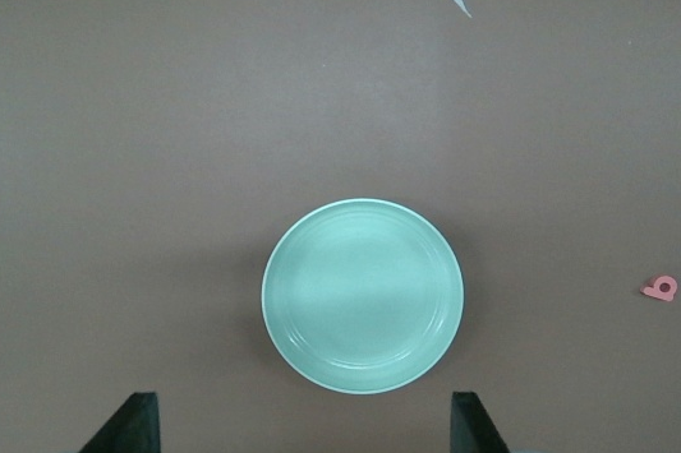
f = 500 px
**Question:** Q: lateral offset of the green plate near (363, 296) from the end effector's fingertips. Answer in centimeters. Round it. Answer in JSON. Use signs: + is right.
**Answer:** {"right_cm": 4}

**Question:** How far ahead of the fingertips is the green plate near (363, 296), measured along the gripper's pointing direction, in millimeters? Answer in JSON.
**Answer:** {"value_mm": 335}

